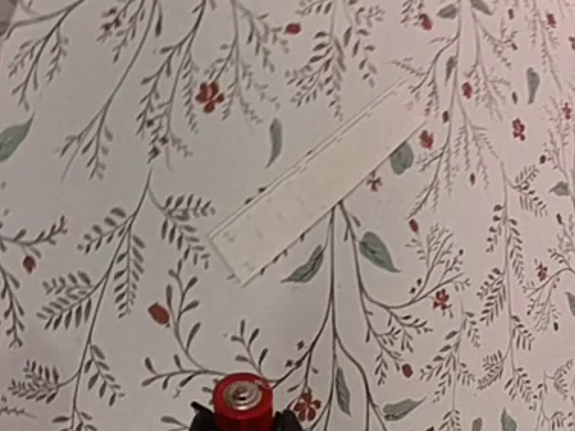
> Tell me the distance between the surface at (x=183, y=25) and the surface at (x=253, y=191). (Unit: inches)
Approx. 3.4 in
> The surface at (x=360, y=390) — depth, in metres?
Approx. 0.274 m
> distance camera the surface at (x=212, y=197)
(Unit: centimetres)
Approx. 23.5 cm
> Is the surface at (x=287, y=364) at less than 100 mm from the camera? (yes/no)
No
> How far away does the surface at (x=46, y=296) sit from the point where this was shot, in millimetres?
Approx. 198 mm
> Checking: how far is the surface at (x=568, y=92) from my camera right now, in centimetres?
Approx. 39.4 cm
